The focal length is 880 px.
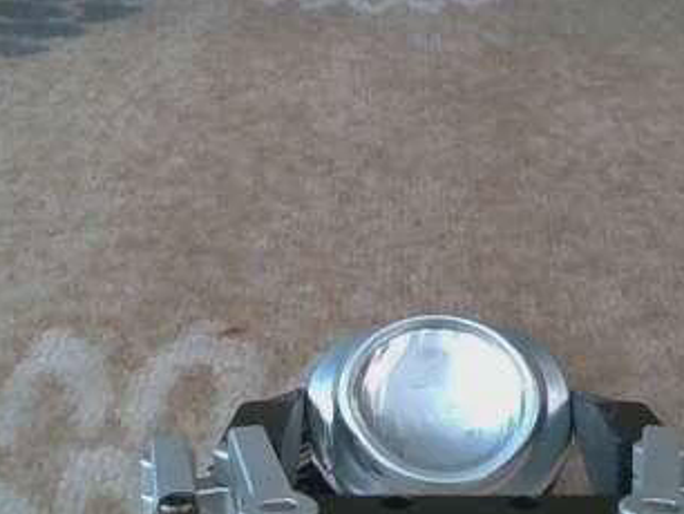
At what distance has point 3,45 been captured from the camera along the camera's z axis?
1.616ft

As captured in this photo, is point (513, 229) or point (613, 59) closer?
point (513, 229)

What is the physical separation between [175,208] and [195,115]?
0.264ft

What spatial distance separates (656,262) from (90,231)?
0.704ft

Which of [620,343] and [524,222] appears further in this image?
[524,222]

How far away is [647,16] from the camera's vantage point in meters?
0.504

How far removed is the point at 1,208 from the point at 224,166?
91mm

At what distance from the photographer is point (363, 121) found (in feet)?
1.338

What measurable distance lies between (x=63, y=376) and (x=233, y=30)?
0.280 m

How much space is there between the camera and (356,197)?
1.169ft

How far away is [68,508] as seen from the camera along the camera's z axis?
240mm

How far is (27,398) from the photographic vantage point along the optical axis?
273mm

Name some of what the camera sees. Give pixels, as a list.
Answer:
- silver ball [434, 401]

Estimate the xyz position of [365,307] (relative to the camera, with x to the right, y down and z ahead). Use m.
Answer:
(0.008, 0.017, 0.302)

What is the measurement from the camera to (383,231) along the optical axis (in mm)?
338

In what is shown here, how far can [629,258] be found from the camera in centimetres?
31.8

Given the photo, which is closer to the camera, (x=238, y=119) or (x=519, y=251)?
(x=519, y=251)

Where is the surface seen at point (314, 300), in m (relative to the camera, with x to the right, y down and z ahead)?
(-0.009, 0.015, 0.305)
